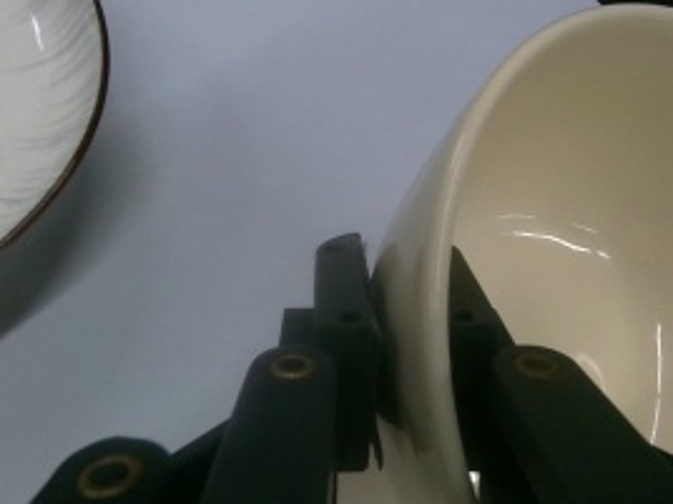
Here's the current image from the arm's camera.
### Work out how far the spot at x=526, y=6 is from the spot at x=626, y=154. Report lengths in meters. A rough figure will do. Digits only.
0.20

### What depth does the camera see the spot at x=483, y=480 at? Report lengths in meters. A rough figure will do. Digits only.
0.07

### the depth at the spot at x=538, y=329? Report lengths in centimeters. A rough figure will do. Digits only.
15

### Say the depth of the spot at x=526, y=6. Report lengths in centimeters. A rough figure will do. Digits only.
29

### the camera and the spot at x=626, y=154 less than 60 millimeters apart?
no

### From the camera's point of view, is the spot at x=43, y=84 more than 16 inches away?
no

